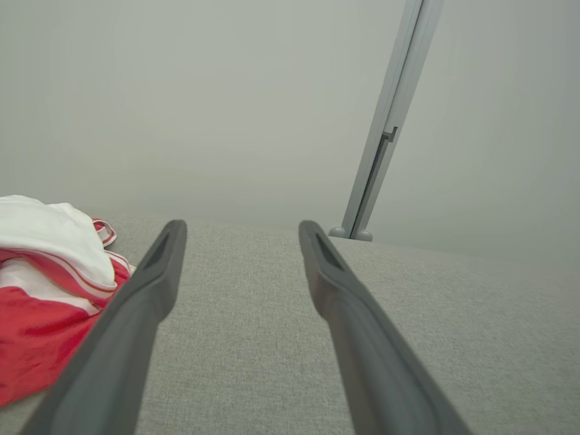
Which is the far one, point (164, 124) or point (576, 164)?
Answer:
Point (576, 164) lies farther out.
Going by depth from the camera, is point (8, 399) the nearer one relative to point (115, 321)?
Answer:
No.
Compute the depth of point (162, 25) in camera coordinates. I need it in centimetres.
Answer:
54.2 cm, roughly.
